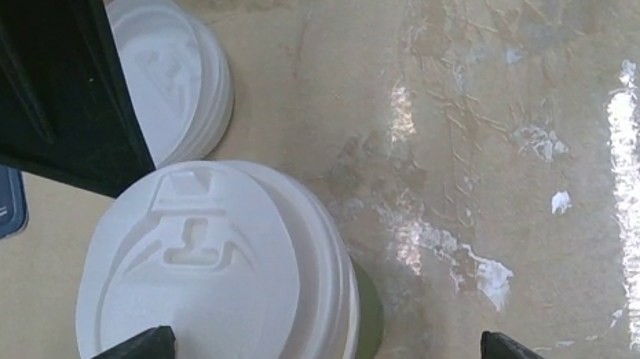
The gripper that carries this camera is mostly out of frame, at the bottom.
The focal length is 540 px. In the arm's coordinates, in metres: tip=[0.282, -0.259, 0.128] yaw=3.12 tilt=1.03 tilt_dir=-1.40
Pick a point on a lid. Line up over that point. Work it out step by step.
Lid: pixel (192, 251)
Where the gripper would land: (332, 347)
Error right in the image: about -0.040 m
Error up in the image: about 0.027 m
Image right, in the arm's axes = (cos(yaw), sin(yaw)) = (cos(3.12), sin(3.12)) = (-1.000, 0.022)
Image up, in the arm's axes = (-sin(yaw), cos(yaw)) = (-0.022, -1.000)
Move = error right * image right + error up * image up = -0.040 * (-1.000, 0.022) + 0.027 * (-0.022, -1.000) = (0.039, -0.028) m
Target = tip + move = (0.282, -0.259) + (0.039, -0.028) = (0.321, -0.287) m
Length of the move = sqrt(0.039^2 + (-0.028)^2) = 0.048 m
Lined up to begin with (within 0.02 m)? 0.048 >= 0.02, so no
